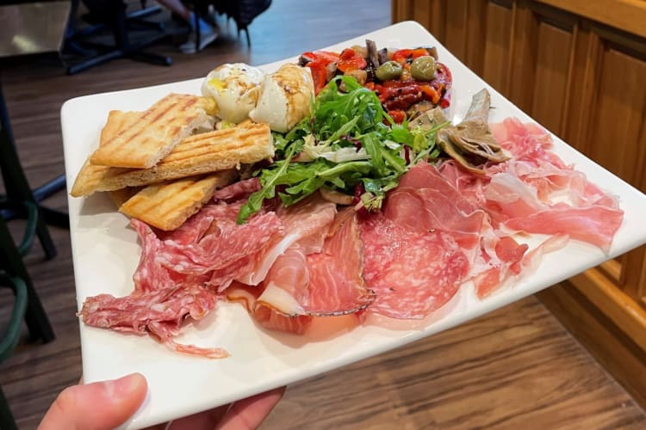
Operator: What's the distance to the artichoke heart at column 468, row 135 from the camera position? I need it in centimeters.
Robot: Approx. 56.9 centimeters
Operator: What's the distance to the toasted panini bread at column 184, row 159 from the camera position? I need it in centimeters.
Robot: Approx. 55.3 centimeters
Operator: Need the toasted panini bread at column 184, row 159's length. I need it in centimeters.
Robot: Approx. 12.0 centimeters
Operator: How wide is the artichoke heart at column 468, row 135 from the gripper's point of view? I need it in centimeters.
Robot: Approx. 4.3 centimeters
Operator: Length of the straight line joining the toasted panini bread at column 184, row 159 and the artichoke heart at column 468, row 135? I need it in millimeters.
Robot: Approx. 170 millimeters
